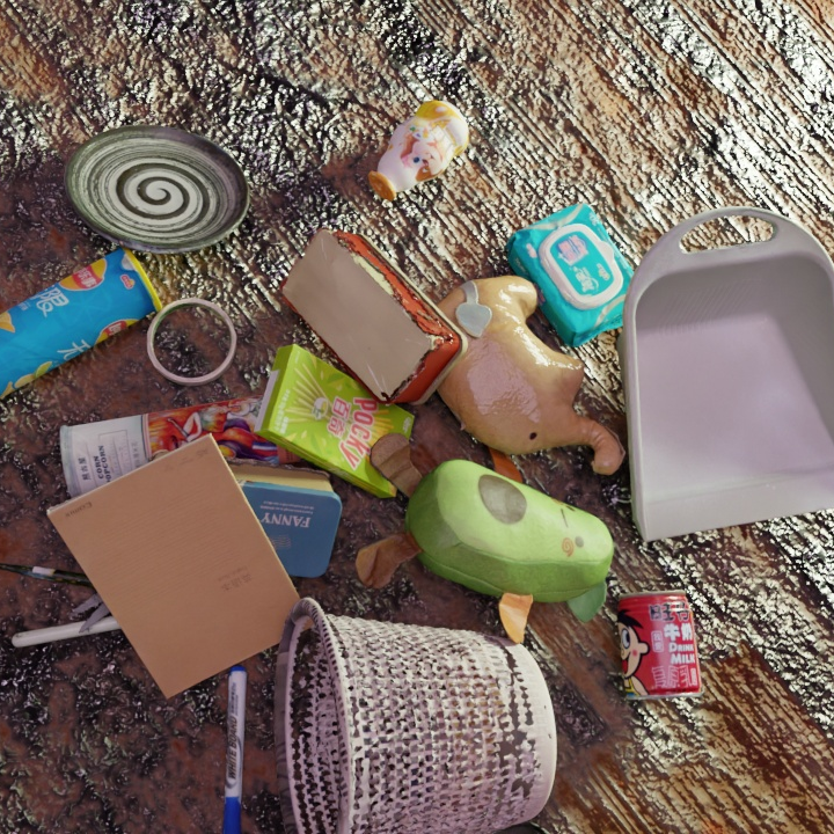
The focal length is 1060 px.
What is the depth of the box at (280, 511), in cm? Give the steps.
Edge pixels: (254, 462), (319, 577)
Real size ≈ 11.7 cm
Size in the image = √((319 - 254)² + (577 - 462)²) = 132 px
Depth = focal length × real size / size in the image = 1060 × 11.7 / 132 = 94.0 cm
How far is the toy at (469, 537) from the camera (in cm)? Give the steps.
Edge pixels: (371, 462), (614, 555)
Real size ≈ 23.2 cm
Size in the image = √((614 - 371)² + (555 - 462)²) = 260 px
Depth = focal length × real size / size in the image = 1060 × 23.2 / 260 = 94.6 cm
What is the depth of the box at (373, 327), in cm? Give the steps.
Edge pixels: (303, 253), (439, 383)
Real size ≈ 17.2 cm
Size in the image = √((439 - 303)² + (383 - 253)²) = 188 px
Depth = focal length × real size / size in the image = 1060 × 17.2 / 188 = 97.0 cm
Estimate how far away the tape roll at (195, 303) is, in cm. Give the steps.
Edge pixels: (145, 341), (237, 341)
Real size ≈ 8.9 cm
Size in the image = 237 - 145 = 92 px
Depth = focal length × real size / size in the image = 1060 × 8.9 / 92 = 102.5 cm
